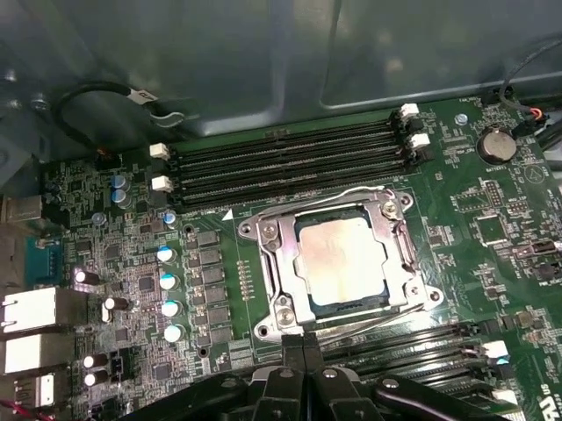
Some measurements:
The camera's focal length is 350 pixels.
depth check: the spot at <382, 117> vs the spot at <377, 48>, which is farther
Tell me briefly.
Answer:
Looks like the spot at <382, 117>.
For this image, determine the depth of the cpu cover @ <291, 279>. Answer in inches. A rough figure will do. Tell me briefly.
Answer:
It's about 7 inches away.
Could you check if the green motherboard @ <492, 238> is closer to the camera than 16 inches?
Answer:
yes
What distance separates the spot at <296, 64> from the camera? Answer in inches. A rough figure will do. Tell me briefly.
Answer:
Estimated at 7 inches.
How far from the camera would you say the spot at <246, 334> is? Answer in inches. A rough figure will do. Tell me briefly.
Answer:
Estimated at 7 inches.
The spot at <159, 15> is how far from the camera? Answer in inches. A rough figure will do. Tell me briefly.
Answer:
Maybe 5 inches.
